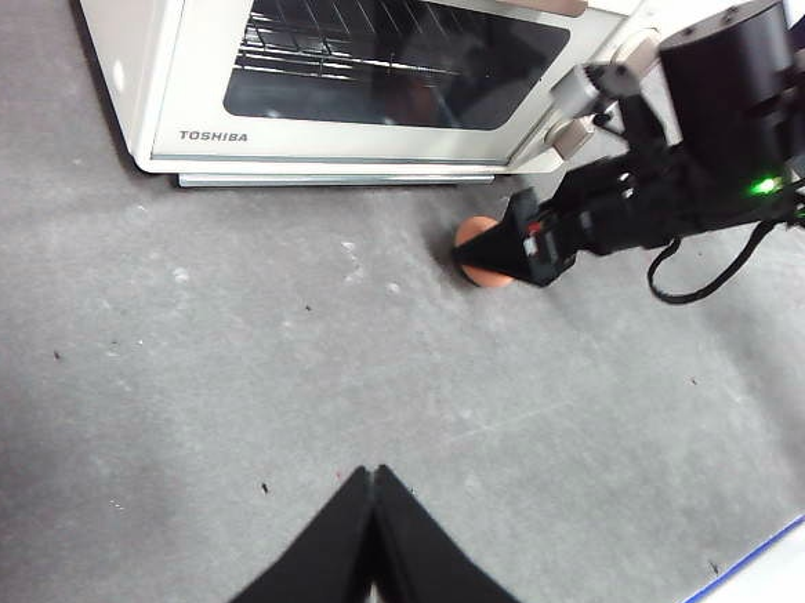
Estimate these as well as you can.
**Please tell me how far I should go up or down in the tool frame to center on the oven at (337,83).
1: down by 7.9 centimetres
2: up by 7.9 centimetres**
2

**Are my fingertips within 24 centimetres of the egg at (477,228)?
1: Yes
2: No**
2

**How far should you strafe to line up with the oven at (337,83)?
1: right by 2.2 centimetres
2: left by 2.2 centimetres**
2

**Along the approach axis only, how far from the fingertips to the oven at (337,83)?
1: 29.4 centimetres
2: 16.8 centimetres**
1

